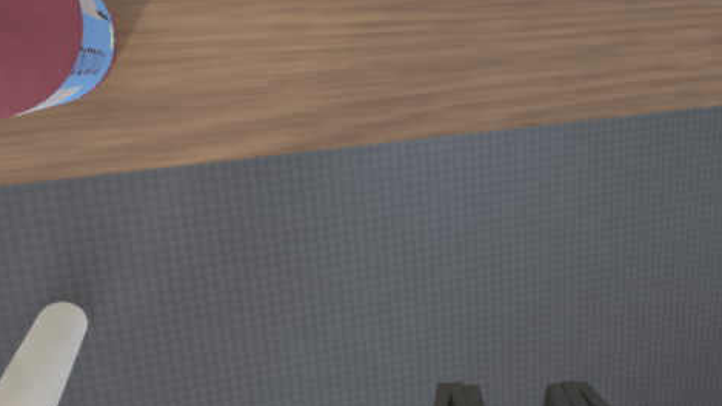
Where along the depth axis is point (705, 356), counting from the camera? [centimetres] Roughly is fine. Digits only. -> 163
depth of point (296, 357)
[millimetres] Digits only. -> 1280
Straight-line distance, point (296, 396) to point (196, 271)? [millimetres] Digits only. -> 365
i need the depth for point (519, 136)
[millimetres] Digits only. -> 1321
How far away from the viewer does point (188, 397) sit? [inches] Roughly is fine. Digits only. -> 48
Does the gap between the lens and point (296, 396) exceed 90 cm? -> Yes.
